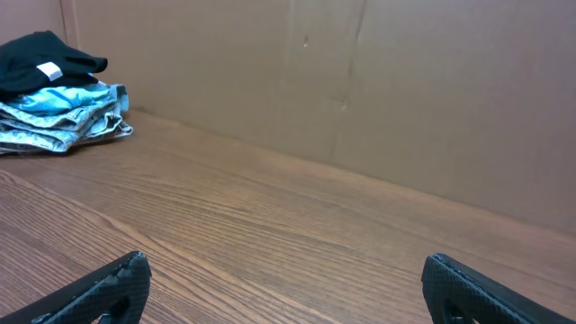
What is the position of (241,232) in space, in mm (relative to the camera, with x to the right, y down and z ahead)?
(-61, 100, 406)

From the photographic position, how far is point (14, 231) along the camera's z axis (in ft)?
1.15

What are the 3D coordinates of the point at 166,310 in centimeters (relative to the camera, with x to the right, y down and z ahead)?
(-11.7, 14.7, 28.3)

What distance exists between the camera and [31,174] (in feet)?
1.53

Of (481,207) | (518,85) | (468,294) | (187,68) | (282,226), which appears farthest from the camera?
(187,68)

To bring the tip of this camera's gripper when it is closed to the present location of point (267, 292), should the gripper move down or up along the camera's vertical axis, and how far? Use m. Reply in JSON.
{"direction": "down", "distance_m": 0.109}

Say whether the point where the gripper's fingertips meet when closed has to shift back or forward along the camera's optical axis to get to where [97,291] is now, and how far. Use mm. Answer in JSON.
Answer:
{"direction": "back", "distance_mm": 25}

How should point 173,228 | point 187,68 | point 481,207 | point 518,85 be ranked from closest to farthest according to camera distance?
1. point 173,228
2. point 518,85
3. point 481,207
4. point 187,68

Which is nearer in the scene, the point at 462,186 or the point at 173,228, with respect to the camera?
the point at 173,228

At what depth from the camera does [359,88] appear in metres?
0.58

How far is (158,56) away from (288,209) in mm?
555

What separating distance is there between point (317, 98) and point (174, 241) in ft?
1.32

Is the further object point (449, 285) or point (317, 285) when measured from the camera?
point (317, 285)

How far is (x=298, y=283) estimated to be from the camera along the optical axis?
337 millimetres

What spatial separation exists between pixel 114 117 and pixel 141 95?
0.776ft

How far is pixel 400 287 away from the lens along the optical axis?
350 millimetres

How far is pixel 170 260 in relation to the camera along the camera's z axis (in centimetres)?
34.2

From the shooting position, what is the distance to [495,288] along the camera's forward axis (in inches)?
2.63

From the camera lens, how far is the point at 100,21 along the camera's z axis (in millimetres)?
794

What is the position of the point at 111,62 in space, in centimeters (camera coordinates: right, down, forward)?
(-49.9, -28.1, 82.9)

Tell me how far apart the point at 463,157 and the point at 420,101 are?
0.13 meters

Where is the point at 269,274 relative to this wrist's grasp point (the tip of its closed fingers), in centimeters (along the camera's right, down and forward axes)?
(-1.8, 9.9, 24.7)

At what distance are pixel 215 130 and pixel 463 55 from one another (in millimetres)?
558

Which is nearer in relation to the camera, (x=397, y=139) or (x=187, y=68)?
(x=397, y=139)

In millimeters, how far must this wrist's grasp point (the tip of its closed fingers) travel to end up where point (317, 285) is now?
269

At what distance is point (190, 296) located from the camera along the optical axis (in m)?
0.30

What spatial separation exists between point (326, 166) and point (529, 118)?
14.59 inches
